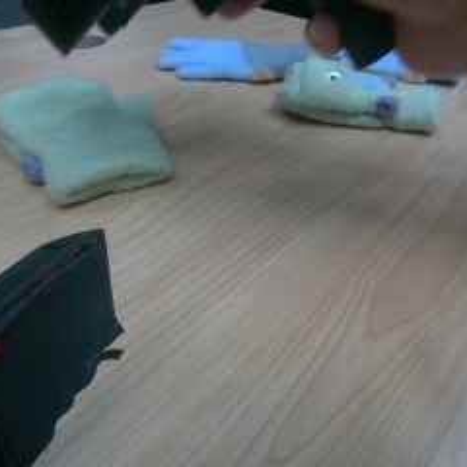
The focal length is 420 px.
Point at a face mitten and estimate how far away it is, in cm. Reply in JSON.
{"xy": [80, 141], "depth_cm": 22.1}
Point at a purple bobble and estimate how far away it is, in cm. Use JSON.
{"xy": [32, 162], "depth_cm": 21.4}
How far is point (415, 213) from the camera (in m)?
0.219
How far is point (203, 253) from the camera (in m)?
0.186
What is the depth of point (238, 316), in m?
0.160
